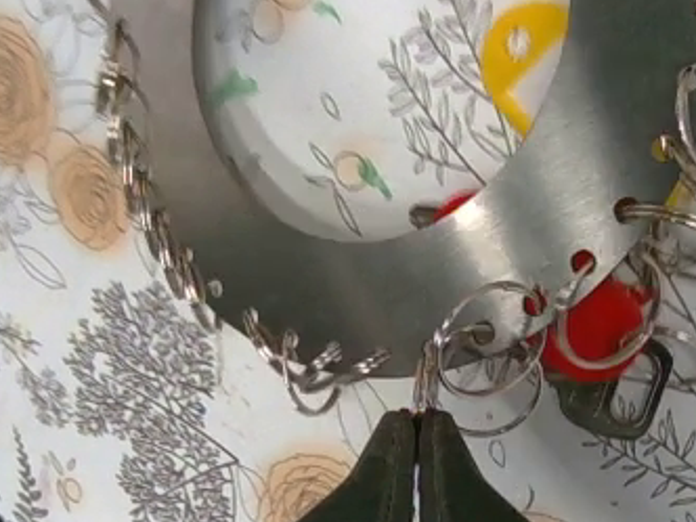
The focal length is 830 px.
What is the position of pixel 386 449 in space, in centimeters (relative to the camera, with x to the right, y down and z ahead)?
(0.6, 2.7, 11.8)

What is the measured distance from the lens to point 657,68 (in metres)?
0.13

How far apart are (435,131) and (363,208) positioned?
24 millimetres

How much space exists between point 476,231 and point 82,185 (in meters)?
0.12

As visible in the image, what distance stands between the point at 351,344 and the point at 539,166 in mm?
53

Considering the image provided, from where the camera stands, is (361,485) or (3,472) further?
(3,472)

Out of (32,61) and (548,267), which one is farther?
(32,61)

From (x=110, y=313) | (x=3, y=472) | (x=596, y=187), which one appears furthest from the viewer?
(x=3, y=472)

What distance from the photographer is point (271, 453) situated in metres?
0.21

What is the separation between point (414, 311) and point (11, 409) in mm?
158

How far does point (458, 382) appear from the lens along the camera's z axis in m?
0.18

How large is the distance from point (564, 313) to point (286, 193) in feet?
0.25

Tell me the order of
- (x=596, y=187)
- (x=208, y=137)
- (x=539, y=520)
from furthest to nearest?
1. (x=208, y=137)
2. (x=539, y=520)
3. (x=596, y=187)

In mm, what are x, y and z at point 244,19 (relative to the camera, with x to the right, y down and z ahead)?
(-23, -54, 193)

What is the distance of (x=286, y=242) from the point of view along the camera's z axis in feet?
0.59

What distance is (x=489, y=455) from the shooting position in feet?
0.58

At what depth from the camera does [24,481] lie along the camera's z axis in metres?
0.26

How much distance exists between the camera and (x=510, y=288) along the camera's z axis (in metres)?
0.15

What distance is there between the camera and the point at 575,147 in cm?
14.1

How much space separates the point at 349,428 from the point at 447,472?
0.09 meters

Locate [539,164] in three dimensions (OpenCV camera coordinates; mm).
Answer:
(34, -17, 144)

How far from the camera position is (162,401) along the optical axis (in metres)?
0.23
